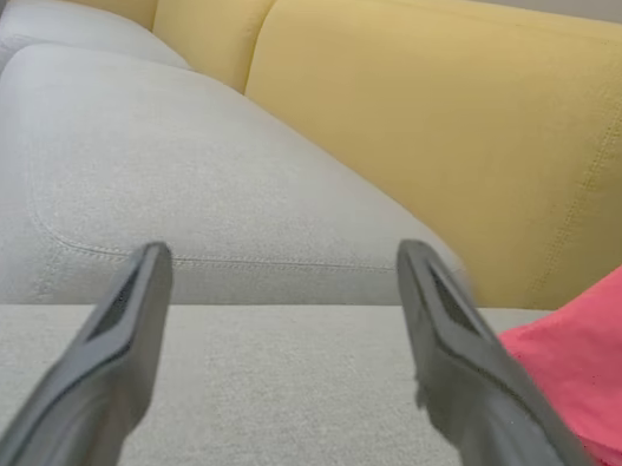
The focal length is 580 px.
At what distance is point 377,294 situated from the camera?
651mm

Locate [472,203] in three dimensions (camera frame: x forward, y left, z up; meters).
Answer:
(0.826, -0.226, 0.042)

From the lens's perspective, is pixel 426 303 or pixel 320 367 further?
pixel 320 367

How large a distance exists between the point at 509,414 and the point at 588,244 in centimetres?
73.8

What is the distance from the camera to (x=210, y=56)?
5.863ft

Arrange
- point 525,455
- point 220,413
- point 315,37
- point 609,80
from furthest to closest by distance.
1. point 315,37
2. point 609,80
3. point 220,413
4. point 525,455

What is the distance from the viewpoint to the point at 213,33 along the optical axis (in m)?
1.797

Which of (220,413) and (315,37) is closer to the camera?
(220,413)

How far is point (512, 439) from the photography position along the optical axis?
0.068m

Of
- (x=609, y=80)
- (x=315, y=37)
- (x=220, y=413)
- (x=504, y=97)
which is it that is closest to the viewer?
(x=220, y=413)

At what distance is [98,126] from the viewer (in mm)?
749

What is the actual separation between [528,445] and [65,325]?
0.315 meters

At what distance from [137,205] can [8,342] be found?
283 mm

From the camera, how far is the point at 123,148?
27.31 inches

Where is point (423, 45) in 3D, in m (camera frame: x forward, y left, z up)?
(0.970, -0.187, 0.316)

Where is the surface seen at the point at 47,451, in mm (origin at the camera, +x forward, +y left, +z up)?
(65, 30, -25)

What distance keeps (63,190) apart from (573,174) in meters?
0.587

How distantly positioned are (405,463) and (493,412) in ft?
0.761

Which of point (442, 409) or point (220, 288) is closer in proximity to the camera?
point (442, 409)

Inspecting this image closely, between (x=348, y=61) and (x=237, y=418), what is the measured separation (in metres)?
0.981

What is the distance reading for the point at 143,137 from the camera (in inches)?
29.26

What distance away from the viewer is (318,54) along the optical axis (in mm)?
1272

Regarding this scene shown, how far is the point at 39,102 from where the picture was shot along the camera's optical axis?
85.6 cm
